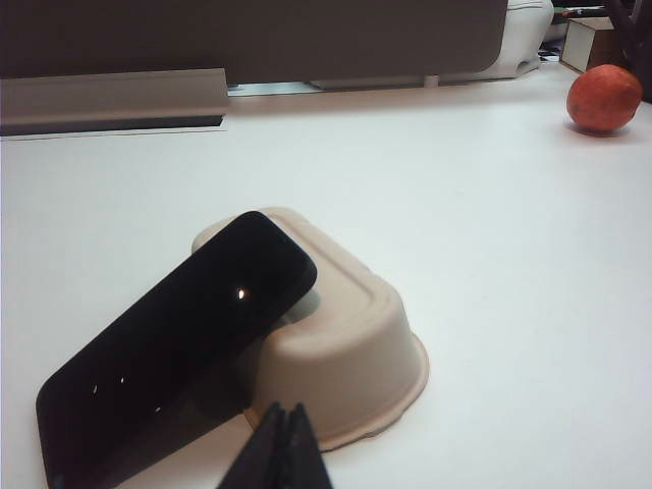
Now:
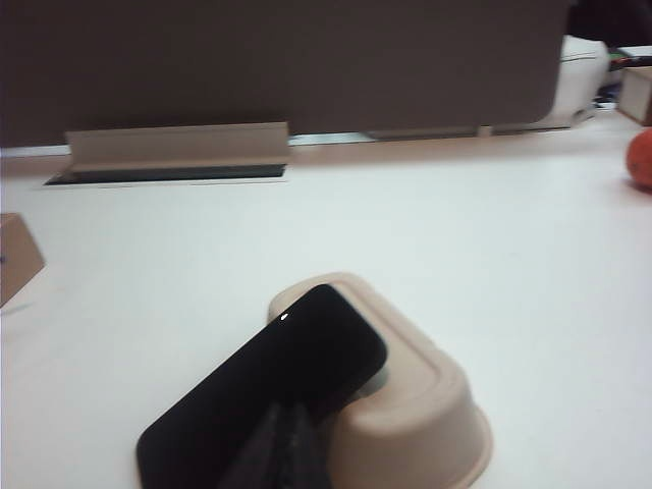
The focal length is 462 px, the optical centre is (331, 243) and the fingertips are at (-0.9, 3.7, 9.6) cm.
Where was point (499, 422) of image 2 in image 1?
[436, 348]
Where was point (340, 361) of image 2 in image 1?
[265, 285]
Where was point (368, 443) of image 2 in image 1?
[294, 370]
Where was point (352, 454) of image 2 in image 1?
[277, 382]
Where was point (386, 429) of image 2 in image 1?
[313, 352]
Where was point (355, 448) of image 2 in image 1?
[280, 376]
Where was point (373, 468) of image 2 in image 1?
[300, 395]
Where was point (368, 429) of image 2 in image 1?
[294, 354]
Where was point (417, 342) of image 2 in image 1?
[351, 269]
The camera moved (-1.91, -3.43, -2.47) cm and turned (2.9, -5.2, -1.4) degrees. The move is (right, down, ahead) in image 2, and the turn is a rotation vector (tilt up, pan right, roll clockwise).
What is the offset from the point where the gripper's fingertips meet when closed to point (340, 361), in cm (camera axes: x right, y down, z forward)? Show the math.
In image 1: (265, 285)
Lens distortion: small
Without the rotation = (265, 285) rotated by (-2.9, 5.2, 1.4) degrees = (306, 307)
Parallax in y = 307 - 361 = -54 px
Pixels from centre = 307 - 243 = 64 px
Depth = (focal length * move down - pixels from centre * move ahead) / parallax = (462 * (-3.43) - 64 * (-2.47)) / (-54) = (-1584.66 - (-158.08)) / (-54) = -1426.58 / (-54) = 26.4 cm
Right of the camera = (x - centre x) * depth / focal length = (340 - 331) * 26.4 / 462 = 0.5 cm
Down from the camera = (y - centre y) * depth / focal length = (361 - 243) * 26.4 / 462 = 6.7 cm
Offset = (right, down, depth) - fingertips = (0.5, 6.7, 26.4) - (-0.9, 3.7, 9.6) = (1.4, 3.0, 16.8) cm
If I closed now, would that point be between the fingertips? no
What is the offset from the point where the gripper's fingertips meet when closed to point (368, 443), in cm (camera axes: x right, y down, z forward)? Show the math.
In image 1: (294, 370)
Lens distortion: small
Without the rotation = (294, 370) rotated by (-2.9, 5.2, 1.4) degrees = (332, 395)
Parallax in y = 395 - 443 = -48 px
Pixels from centre = 395 - 243 = 152 px
Depth = (focal length * move down - pixels from centre * move ahead) / parallax = (462 * (-3.43) - 152 * (-2.47)) / (-48) = (-1584.66 - (-375.44)) / (-48) = -1209.22 / (-48) = 25.2 cm
Right of the camera = (x - centre x) * depth / focal length = (368 - 331) * 25.2 / 462 = 2.0 cm
Down from the camera = (y - centre y) * depth / focal length = (443 - 243) * 25.2 / 462 = 10.9 cm
Offset = (right, down, depth) - fingertips = (2.0, 10.9, 25.2) - (-0.9, 3.7, 9.6) = (2.9, 7.2, 15.6) cm
If I closed now, would that point be between the fingertips? no
